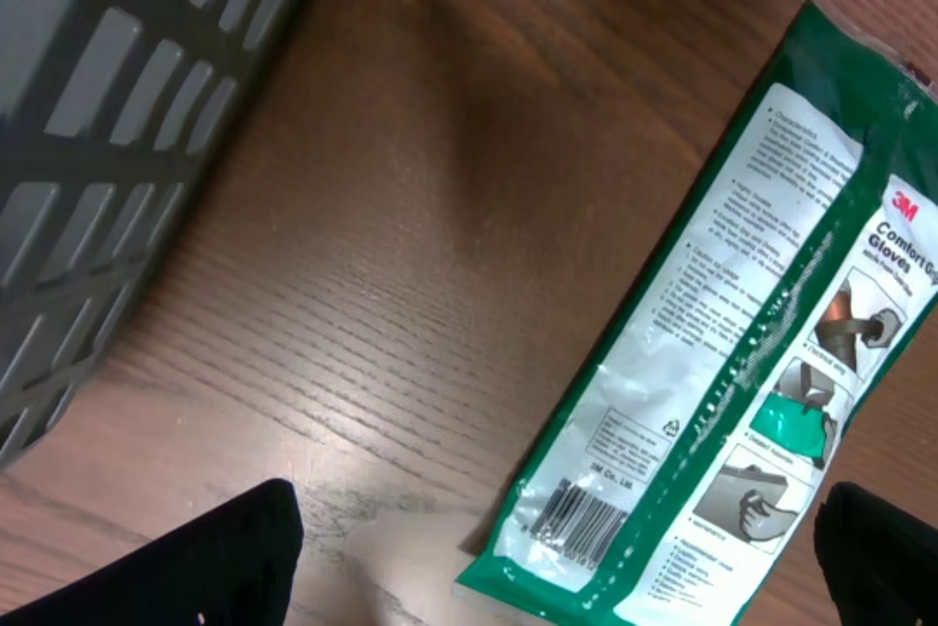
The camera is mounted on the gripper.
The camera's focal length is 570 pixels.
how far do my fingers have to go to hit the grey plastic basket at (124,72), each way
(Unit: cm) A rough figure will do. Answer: left 9 cm; up 7 cm; forward 5 cm
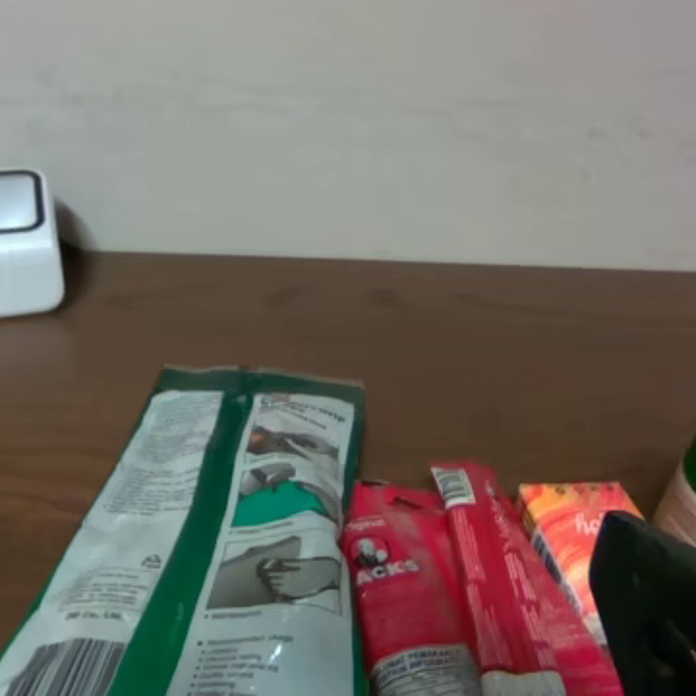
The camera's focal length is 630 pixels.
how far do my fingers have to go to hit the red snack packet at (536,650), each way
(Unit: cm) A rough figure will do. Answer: right 10 cm; down 12 cm; forward 9 cm
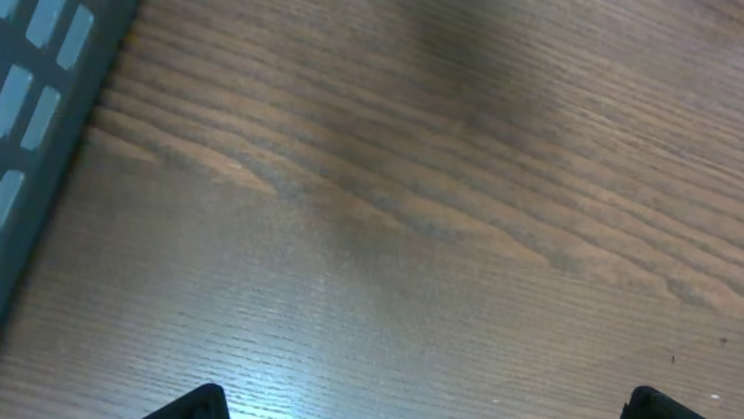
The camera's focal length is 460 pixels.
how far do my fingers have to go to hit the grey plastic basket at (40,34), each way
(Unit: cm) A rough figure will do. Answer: left 14 cm; up 7 cm; forward 11 cm
